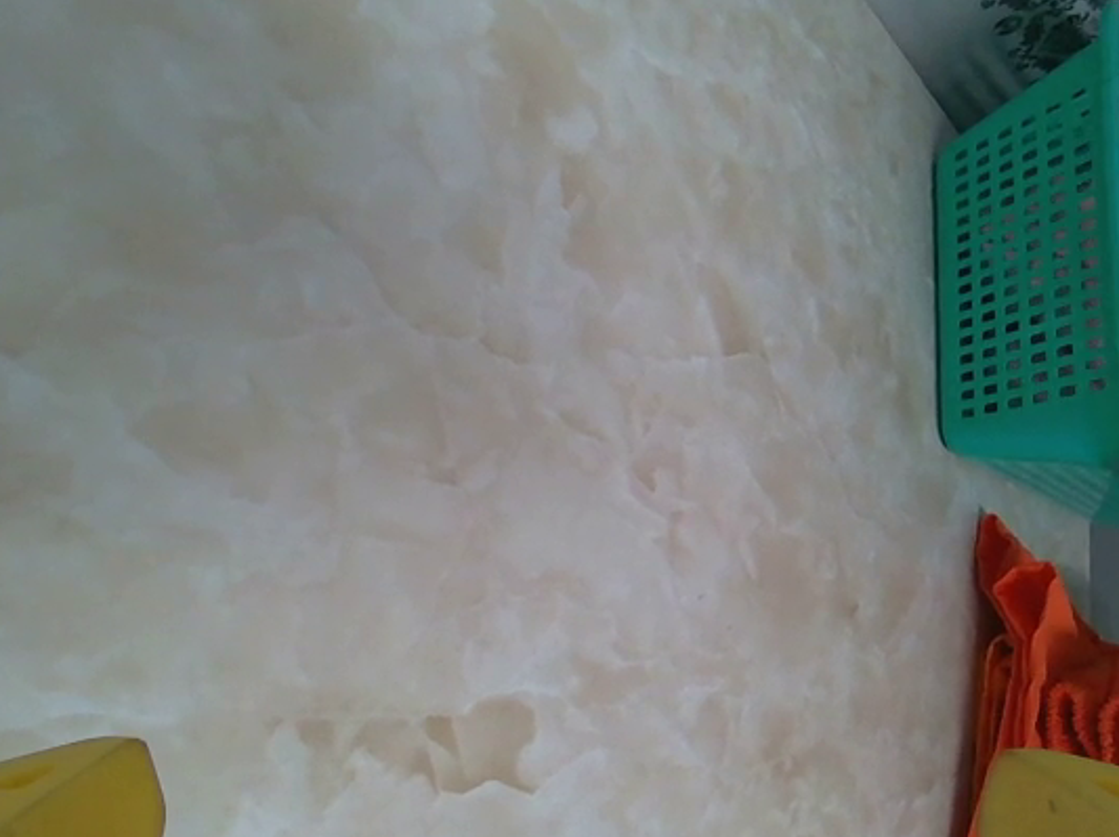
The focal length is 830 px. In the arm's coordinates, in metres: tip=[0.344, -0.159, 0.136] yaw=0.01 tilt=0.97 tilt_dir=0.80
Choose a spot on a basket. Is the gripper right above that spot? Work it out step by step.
Basket: pixel (1036, 301)
Where the gripper would land: (168, 708)
Error right in the image ≈ 0.394 m
Error up in the image ≈ 0.187 m
Image right, in the arm's axes = (cos(yaw), sin(yaw)) = (cos(0.01), sin(0.01)) = (1.000, 0.010)
Image up, in the arm's axes = (-sin(yaw), cos(yaw)) = (-0.010, 1.000)
Move = error right * image right + error up * image up = 0.394 * (1.000, 0.010) + 0.187 * (-0.010, 1.000) = (0.392, 0.191) m
New position = tip + move = (0.344, -0.159) + (0.392, 0.191) = (0.736, 0.032) m
Length of the move = sqrt(0.392^2 + 0.191^2) = 0.436 m
Lined up (within 0.02 m)? 0.436 >= 0.02, so no
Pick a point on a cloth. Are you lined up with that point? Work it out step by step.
Cloth: pixel (1061, 689)
Where the gripper would land: (168, 708)
Error right in the image ≈ 0.438 m
Error up in the image ≈ -0.015 m (measured in the arm's xy plane; from this camera angle, the point appears above the landing spot)
Image right, in the arm's axes = (cos(yaw), sin(yaw)) = (cos(0.01), sin(0.01)) = (1.000, 0.010)
Image up, in the arm's axes = (-sin(yaw), cos(yaw)) = (-0.010, 1.000)
Move = error right * image right + error up * image up = 0.438 * (1.000, 0.010) + (-0.015) * (-0.010, 1.000) = (0.438, -0.011) m
New position = tip + move = (0.344, -0.159) + (0.438, -0.011) = (0.782, -0.170) m
Length of the move = sqrt(0.438^2 + (-0.011)^2) = 0.438 m
Lined up (within 0.02 m)? 0.438 >= 0.02, so no
